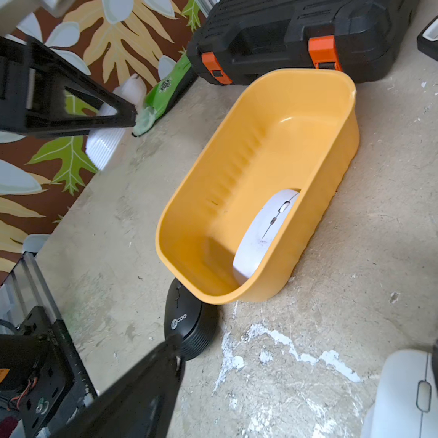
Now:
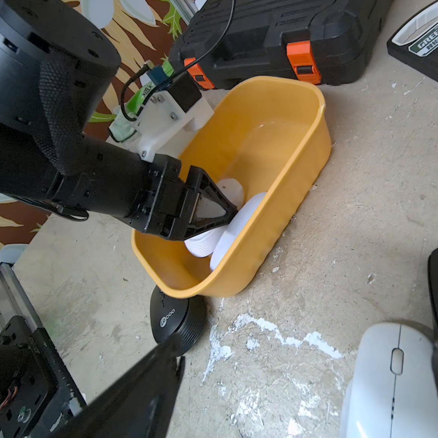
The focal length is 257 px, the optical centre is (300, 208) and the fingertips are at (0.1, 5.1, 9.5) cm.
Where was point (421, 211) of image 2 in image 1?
out of view
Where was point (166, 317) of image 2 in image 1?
[178, 320]
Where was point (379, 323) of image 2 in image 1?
[404, 348]
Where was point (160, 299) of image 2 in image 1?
[175, 300]
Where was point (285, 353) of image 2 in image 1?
[300, 371]
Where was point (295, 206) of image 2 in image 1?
[320, 212]
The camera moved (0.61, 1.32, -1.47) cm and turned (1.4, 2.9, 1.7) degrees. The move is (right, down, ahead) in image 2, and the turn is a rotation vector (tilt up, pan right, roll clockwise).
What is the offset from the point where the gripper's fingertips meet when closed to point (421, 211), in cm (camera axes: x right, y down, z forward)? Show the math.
Same point in image 1: out of view, so can't triangulate
Estimated depth ≈ 23.9 cm
Right of the camera = (x - centre x) · depth / focal length = (421 - 300) · 23.9 / 257 = 11.3 cm
Down from the camera = (y - centre y) · depth / focal length = (211 - 208) · 23.9 / 257 = 0.3 cm
Offset = (right, down, depth) - fingertips = (11.3, 0.3, 23.9) - (0.1, 5.1, 9.5) = (11.2, -4.8, 14.4) cm
Between the fingers? no
